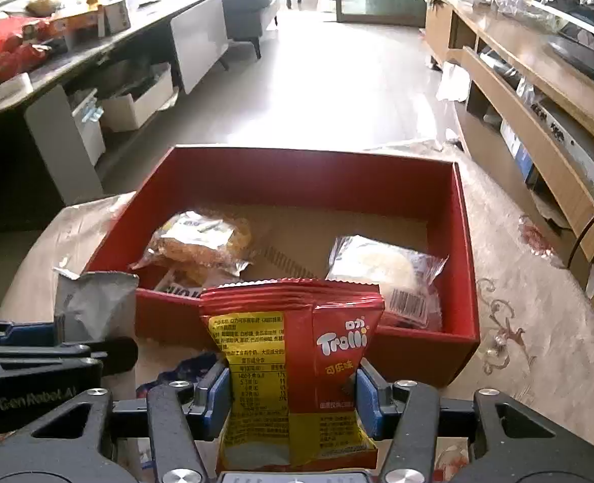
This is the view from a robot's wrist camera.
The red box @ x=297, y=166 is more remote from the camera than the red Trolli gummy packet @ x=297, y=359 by 230 millimeters.
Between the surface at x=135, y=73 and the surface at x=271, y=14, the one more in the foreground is the surface at x=135, y=73.
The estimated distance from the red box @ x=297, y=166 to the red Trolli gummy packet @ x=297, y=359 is 254 millimeters.
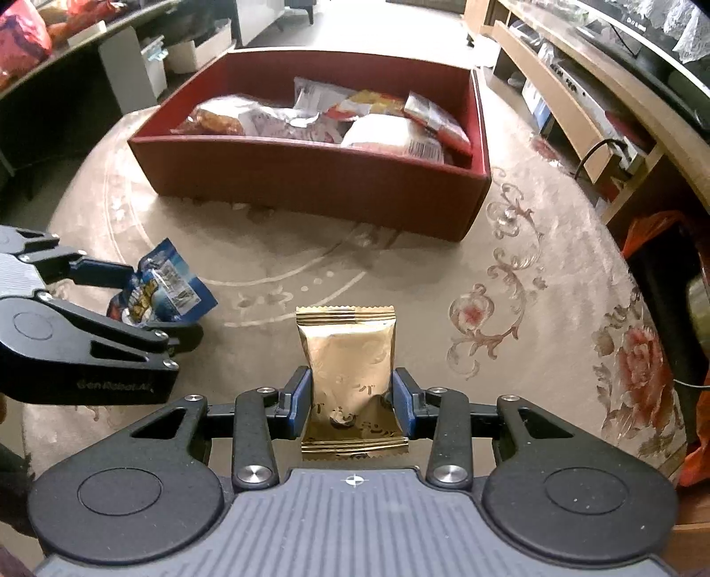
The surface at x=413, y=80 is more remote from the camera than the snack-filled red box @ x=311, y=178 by 68 millimeters.
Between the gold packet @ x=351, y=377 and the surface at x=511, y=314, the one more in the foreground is the gold packet @ x=351, y=377.
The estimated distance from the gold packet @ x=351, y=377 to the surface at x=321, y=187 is 141 millimeters.
